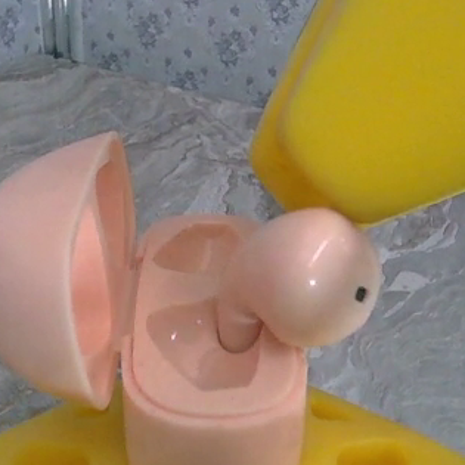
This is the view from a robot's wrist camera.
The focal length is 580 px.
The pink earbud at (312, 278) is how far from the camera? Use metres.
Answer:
Estimated at 0.056 m.
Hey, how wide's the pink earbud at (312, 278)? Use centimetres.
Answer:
Around 1.7 cm, I'd say.
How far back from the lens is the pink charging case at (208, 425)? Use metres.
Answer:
Approximately 0.056 m.
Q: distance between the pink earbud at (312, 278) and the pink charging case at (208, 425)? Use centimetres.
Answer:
I get 1.7 cm.
